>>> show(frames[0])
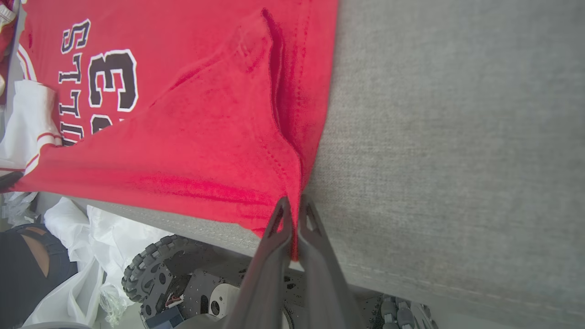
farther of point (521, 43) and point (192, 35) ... point (192, 35)
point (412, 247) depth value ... 89 mm
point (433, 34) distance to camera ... 79 mm
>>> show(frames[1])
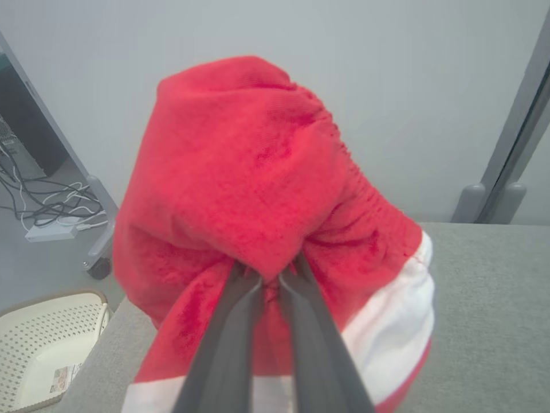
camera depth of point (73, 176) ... 1307 mm
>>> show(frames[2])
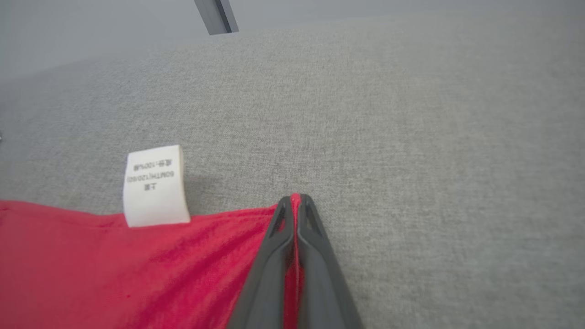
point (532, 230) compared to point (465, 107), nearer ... point (532, 230)
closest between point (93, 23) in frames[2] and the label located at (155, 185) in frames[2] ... the label located at (155, 185) in frames[2]
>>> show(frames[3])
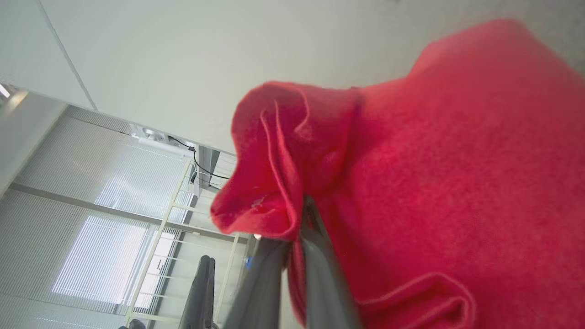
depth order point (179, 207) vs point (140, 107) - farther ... point (179, 207)
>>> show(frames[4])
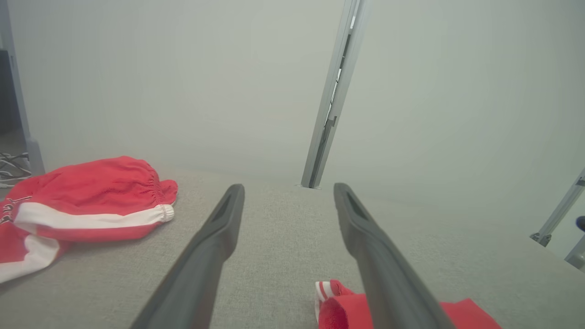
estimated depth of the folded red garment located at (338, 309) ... 175 mm
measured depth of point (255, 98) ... 680 mm
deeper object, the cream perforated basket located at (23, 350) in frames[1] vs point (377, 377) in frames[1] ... the cream perforated basket located at (23, 350) in frames[1]
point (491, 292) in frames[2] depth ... 67 mm
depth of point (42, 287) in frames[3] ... 1915 mm
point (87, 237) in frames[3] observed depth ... 2187 mm
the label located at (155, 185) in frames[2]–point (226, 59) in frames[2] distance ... 134 mm
